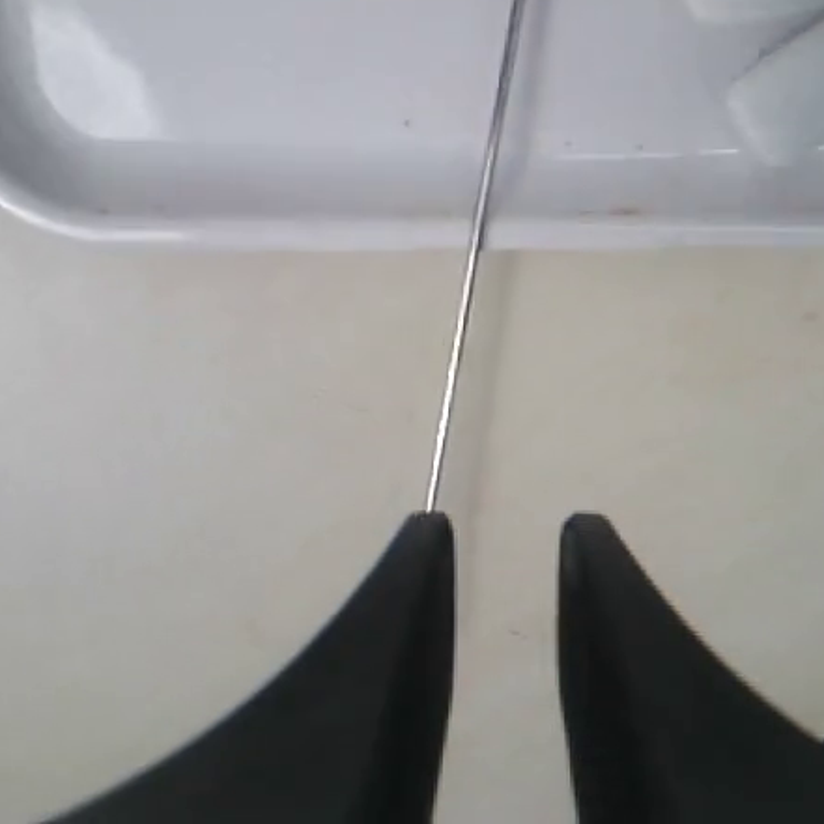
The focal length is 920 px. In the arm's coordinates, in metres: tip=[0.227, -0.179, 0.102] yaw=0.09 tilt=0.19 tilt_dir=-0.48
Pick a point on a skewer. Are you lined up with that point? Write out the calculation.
Skewer: at (477, 243)
Where the gripper would land: (436, 272)
Gap right in the image ≈ 0.009 m
Gap up in the image ≈ 0.008 m
Image right, in the arm's axes = (cos(yaw), sin(yaw)) = (cos(0.09), sin(0.09)) = (0.996, 0.090)
Image up, in the arm's axes = (-sin(yaw), cos(yaw)) = (-0.090, 0.996)
Move = gap right × image right + gap up × image up = 0.009 × (0.996, 0.090) + 0.008 × (-0.090, 0.996) = (0.008, 0.009) m
Goal = tip + move = (0.227, -0.179) + (0.008, 0.009) = (0.235, -0.170) m
Length of the move = √(0.008² + 0.009²) = 0.012 m
Lined up (within 0.02 m)? 0.012 < 0.02, so yes
